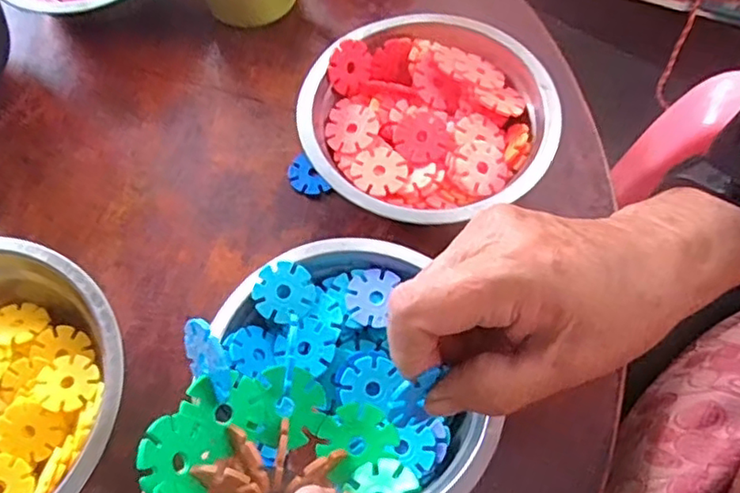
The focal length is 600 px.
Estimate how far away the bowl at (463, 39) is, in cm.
36.5
